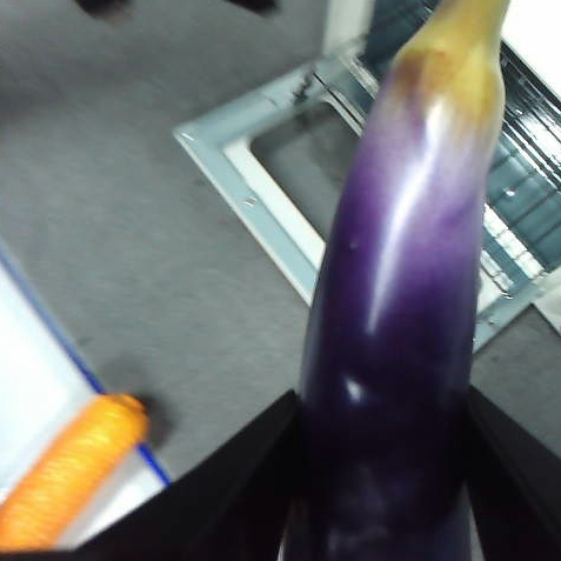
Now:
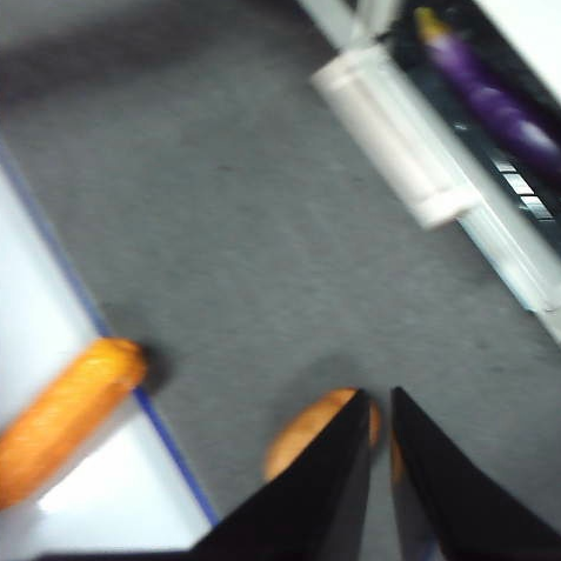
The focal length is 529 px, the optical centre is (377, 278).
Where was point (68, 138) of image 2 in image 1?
[25, 166]
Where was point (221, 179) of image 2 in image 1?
[195, 194]
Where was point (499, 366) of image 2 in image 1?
[498, 355]
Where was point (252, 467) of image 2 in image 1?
hidden
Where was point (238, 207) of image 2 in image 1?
[216, 222]
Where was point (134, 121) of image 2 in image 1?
[94, 142]
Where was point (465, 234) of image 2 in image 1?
hidden
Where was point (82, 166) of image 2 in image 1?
[44, 195]
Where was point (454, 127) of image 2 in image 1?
hidden
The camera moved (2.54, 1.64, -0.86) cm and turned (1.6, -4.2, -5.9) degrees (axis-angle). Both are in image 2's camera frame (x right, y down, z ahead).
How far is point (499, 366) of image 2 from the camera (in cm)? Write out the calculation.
Match in image 1: (498, 355)
Lens distortion: small
Without the rotation = (498, 355) rotated by (-1.6, 4.2, 5.9) degrees = (531, 386)
Parallax in x = 531 - 499 = 32 px
Pixels from centre = 531 - 377 = 154 px
Depth = (focal length * move right - pixels from centre * move ahead) / parallax = (529 * 2.54 - 154 * (-0.86)) / 32 = (1343.66 - (-132.44)) / 32 = 1476.1 / 32 = 46.1 cm
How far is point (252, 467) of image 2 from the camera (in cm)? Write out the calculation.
Match in image 1: hidden, so can't triangulate
Depth by eye: about 40.4 cm
